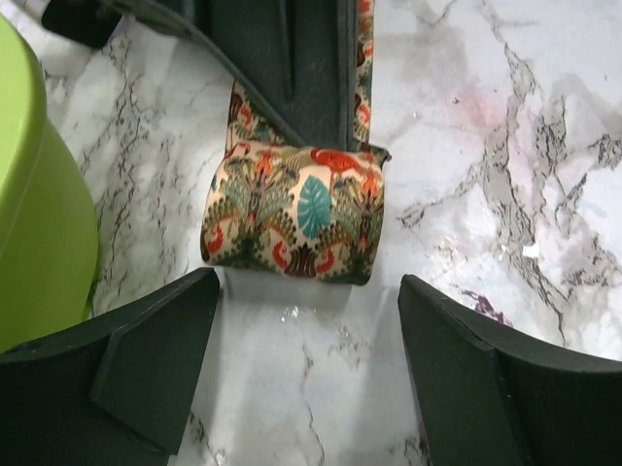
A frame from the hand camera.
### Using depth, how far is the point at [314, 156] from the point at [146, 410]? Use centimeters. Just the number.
8.7

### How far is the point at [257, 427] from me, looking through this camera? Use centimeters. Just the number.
13.7

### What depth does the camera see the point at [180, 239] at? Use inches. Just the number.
6.5

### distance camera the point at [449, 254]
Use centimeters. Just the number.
15.8

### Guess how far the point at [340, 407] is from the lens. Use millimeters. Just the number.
139

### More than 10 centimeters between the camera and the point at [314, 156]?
yes

